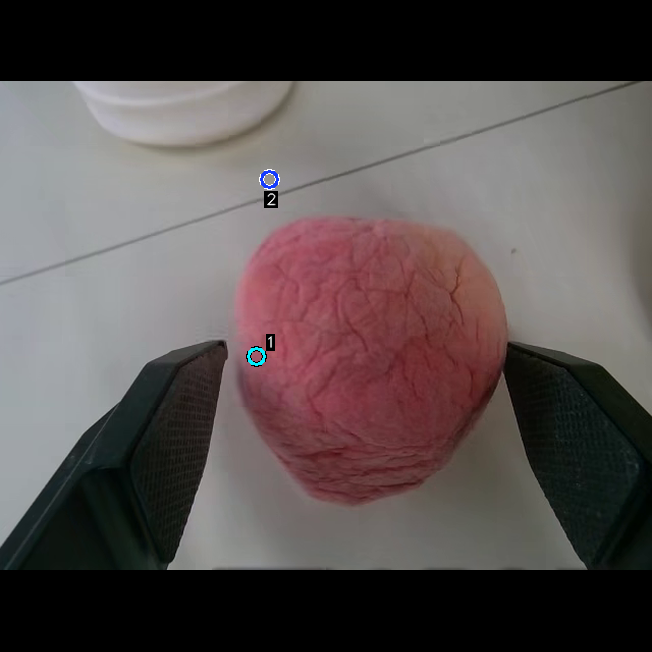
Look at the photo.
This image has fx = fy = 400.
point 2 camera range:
0.167 m
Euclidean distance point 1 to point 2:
0.112 m
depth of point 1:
0.078 m
